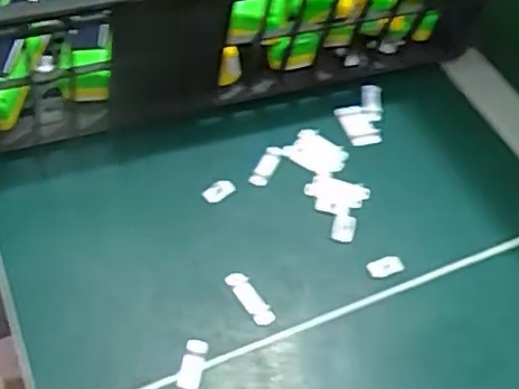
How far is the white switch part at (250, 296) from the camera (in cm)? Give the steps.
Opposite edges: (231, 273), (269, 325)
Actual size ≈ 4.1 cm
Apparent size = sqrt((269 - 231)^2 + (325 - 273)^2) = 64 px
Focal length ≈ 660 px
Distance from the camera = focal length * actual size / apparent size = 660 * 4.1 / 64 = 42.3 cm
